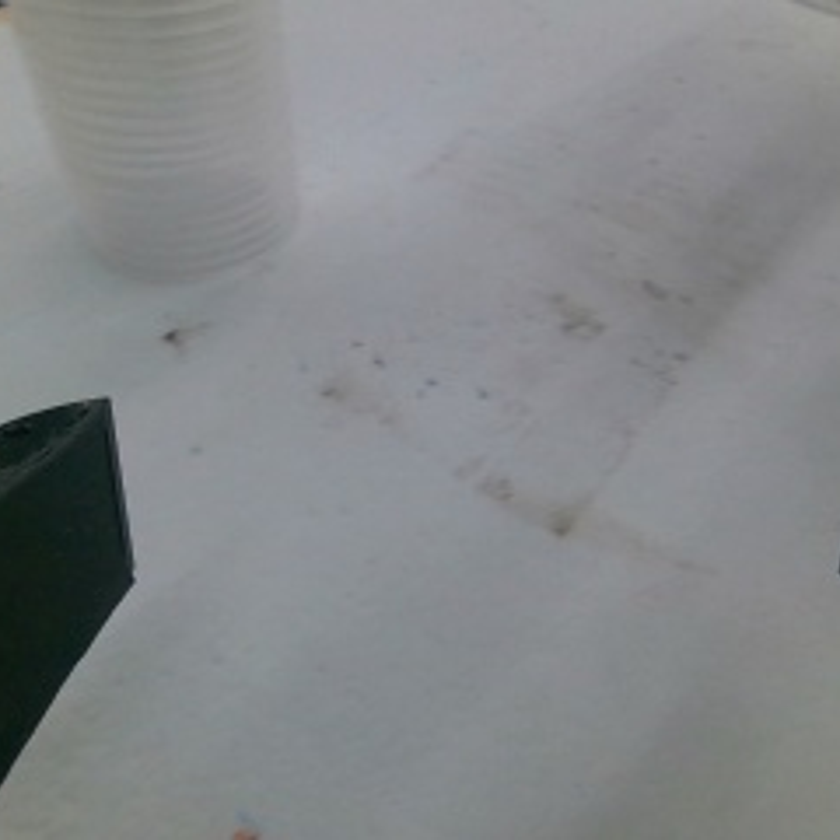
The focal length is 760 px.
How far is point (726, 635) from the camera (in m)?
0.158
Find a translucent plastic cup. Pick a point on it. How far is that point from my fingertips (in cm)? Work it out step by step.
Where the fingertips would meet: pixel (481, 470), depth ≈ 11.4 cm
Translucent plastic cup: pixel (155, 71), depth ≈ 18.8 cm
Ahead = object depth − fingertip depth = 18.8 − 11.4 = 7.4 cm
Right of the fingertips ≈ -7.4 cm
Down from the fingertips ≈ -9.4 cm
Distance = √(ahead² + right² + down²) = √(7.4² + (-7.4)² + (-9.4)²) = 14.1 cm
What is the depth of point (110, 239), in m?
0.227
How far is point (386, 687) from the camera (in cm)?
14.7
